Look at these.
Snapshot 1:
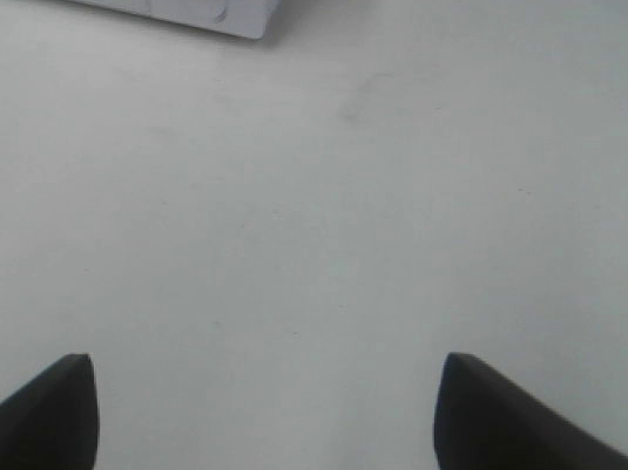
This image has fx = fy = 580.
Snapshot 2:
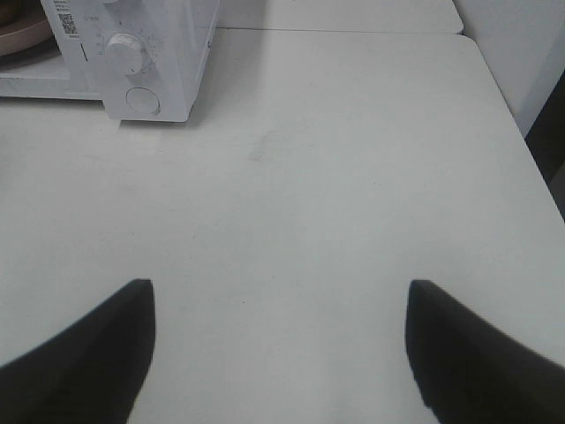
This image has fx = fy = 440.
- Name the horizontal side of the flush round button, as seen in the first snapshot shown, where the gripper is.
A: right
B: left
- A: right
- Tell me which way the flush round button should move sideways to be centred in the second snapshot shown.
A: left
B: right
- B: right
